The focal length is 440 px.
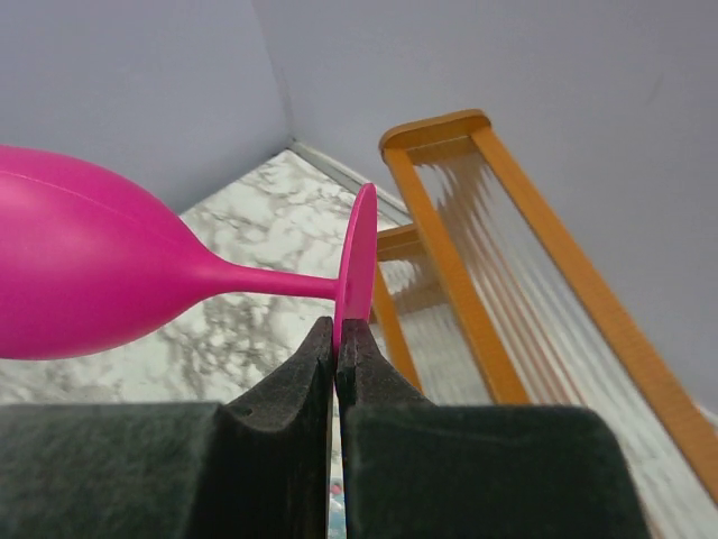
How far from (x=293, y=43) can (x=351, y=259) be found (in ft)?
2.388

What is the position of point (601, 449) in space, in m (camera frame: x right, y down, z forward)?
(0.018, 0.013, 0.033)

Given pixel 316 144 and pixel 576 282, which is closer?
pixel 576 282

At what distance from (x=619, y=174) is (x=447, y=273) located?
0.253 m

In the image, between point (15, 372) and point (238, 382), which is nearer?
point (238, 382)

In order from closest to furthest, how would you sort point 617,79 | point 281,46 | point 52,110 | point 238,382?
point 617,79 < point 238,382 < point 52,110 < point 281,46

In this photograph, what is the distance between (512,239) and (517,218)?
0.74 inches

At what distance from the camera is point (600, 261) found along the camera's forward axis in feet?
1.706

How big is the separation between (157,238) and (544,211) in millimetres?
292

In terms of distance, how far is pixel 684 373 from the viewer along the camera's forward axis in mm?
516

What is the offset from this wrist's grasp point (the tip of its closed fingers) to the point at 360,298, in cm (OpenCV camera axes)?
(0.7, -0.8, 2.1)

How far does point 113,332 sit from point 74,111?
0.681m

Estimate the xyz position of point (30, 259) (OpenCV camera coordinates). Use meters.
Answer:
(-0.100, -0.003, 0.132)

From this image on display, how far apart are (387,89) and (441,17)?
0.157 metres

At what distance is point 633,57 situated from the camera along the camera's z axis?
14.58 inches

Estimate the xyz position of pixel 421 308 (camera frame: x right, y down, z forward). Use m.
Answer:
(0.086, 0.052, 0.633)

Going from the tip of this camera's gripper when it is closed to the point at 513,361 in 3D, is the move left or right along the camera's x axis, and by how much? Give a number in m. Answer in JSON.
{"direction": "right", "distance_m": 0.112}

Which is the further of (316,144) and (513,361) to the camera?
(316,144)

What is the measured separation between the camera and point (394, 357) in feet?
1.409

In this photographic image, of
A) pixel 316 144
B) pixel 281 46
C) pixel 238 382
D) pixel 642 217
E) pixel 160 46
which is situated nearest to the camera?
pixel 642 217

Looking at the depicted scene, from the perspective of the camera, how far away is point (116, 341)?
15.4cm

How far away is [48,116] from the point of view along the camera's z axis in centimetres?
64.8

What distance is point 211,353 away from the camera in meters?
0.641

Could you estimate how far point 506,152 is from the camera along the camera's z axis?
39.2 centimetres

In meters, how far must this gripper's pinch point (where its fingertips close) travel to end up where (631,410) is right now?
0.209

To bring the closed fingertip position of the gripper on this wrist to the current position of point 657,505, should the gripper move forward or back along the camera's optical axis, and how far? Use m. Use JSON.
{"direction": "forward", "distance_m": 0.081}

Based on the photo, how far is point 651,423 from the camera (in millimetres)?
250
